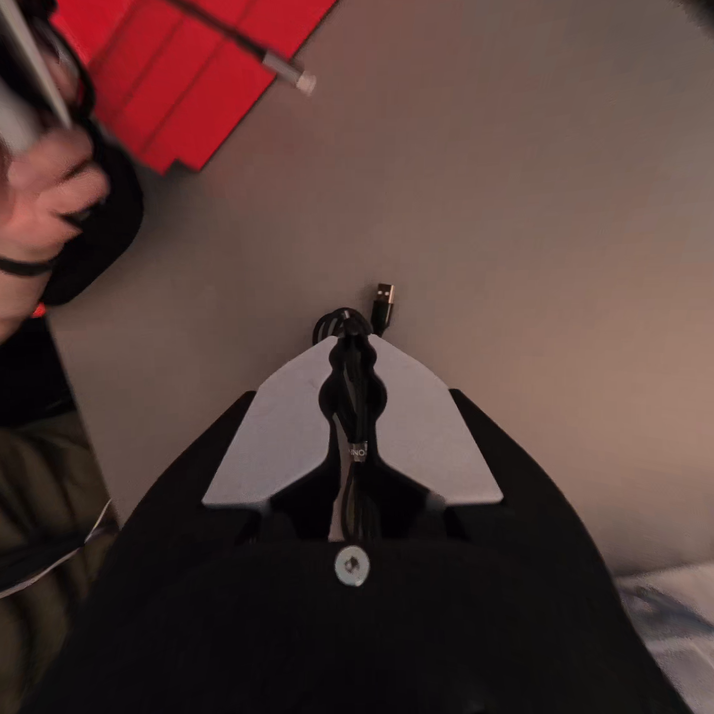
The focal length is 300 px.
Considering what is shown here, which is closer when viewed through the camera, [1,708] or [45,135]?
[45,135]

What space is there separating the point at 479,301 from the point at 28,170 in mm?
274

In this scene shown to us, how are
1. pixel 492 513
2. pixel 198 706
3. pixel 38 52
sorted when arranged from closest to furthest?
pixel 198 706
pixel 492 513
pixel 38 52

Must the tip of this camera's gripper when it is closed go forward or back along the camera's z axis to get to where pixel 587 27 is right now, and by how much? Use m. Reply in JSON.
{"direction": "forward", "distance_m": 0.043}

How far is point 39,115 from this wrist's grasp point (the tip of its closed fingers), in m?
0.208

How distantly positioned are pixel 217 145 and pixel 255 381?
214 mm

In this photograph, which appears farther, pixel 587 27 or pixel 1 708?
pixel 1 708

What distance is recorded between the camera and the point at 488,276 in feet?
0.672

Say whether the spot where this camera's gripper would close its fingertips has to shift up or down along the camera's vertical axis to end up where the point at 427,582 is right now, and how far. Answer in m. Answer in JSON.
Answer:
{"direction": "down", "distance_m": 0.043}

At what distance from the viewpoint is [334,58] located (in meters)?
0.241

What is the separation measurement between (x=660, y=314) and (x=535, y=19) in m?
0.208

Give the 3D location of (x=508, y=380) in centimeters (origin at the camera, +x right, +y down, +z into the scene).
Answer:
(10.1, 1.6, 20.0)

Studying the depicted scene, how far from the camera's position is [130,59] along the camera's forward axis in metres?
0.184

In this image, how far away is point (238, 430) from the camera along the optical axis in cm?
8.1

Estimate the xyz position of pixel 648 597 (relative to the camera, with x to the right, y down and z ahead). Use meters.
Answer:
(0.161, 0.132, 0.165)

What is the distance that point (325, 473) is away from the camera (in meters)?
0.071

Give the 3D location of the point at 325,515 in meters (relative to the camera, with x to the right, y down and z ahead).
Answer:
(-0.025, 0.122, 0.231)

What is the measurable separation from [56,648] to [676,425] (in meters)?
0.523

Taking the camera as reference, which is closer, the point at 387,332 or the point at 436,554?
the point at 436,554

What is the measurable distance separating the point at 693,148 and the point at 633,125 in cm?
3.5

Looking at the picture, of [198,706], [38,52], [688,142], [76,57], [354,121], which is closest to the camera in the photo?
[198,706]

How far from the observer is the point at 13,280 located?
271 millimetres

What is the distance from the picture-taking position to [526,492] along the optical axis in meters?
0.066

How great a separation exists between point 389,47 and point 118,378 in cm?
38.4

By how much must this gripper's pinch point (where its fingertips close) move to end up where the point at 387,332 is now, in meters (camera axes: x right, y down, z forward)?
(0.024, -0.012, 0.081)

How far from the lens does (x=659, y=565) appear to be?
17.4 cm

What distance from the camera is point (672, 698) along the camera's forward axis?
1.59 inches
